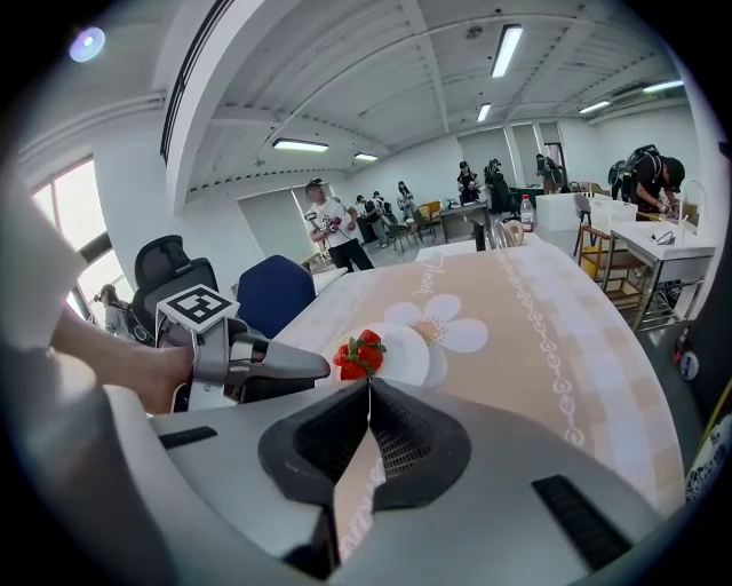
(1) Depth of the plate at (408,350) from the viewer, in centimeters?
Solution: 22.1 centimeters
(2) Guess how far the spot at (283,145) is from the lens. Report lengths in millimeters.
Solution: 1890 millimeters
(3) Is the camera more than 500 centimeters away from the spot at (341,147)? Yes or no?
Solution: no
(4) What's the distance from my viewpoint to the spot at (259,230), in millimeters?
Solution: 3212 millimeters
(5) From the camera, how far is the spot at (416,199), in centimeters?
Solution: 474.7 centimeters
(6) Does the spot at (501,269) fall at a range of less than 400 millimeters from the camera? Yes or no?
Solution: yes
